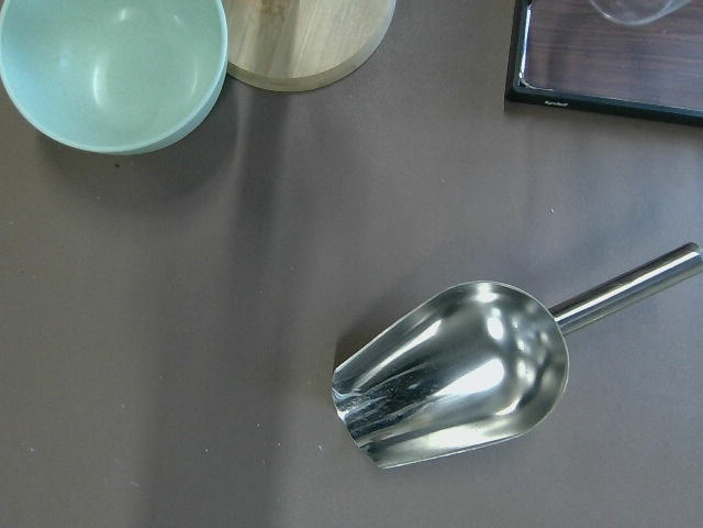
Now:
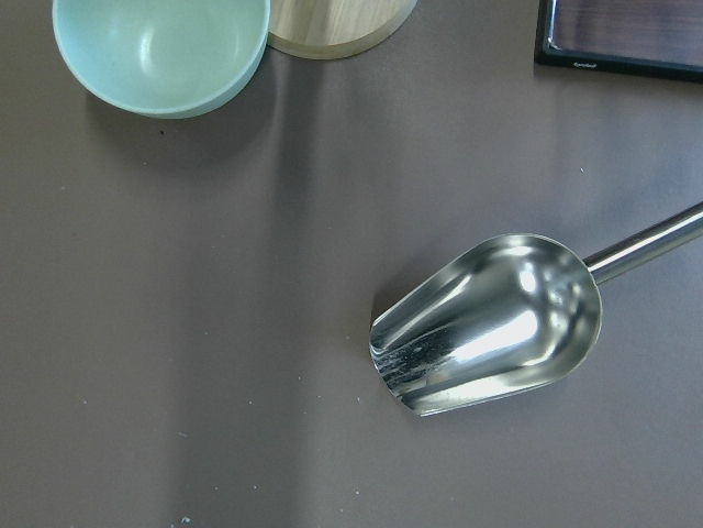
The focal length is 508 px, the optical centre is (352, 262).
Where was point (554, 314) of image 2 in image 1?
[521, 362]
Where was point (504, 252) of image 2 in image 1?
[472, 297]
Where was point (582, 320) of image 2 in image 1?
[549, 371]
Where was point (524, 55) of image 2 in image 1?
[495, 91]
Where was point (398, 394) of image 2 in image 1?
[361, 444]
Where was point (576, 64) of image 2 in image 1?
[547, 102]
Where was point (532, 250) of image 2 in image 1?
[499, 296]
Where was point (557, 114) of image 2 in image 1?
[528, 153]
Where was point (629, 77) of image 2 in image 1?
[602, 116]
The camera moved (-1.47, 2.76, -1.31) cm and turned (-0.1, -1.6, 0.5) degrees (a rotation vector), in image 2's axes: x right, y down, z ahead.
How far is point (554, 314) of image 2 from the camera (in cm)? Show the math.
Same point in image 1: (521, 362)
Lens distortion: small
Without the rotation = (521, 362) rotated by (0.1, 1.6, -0.5) degrees = (538, 360)
Shift in y = 360 - 314 = 46 px
Pixels from centre = 360 - 262 = 98 px
Depth = (focal length * move down - pixels from centre * move ahead) / shift = (508 * 2.76 - 98 * (-1.31)) / 46 = (1402.08 - (-128.38)) / 46 = 1530.46 / 46 = 33.3 cm
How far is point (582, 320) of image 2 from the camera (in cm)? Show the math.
Same point in image 1: (549, 371)
Lens distortion: small
Without the rotation = (549, 371) rotated by (0.1, 1.6, -0.5) degrees = (566, 370)
Shift in y = 370 - 320 = 50 px
Pixels from centre = 370 - 262 = 108 px
Depth = (focal length * move down - pixels from centre * move ahead) / shift = (508 * 2.76 - 108 * (-1.31)) / 50 = (1402.08 - (-141.48)) / 50 = 1543.56 / 50 = 30.9 cm
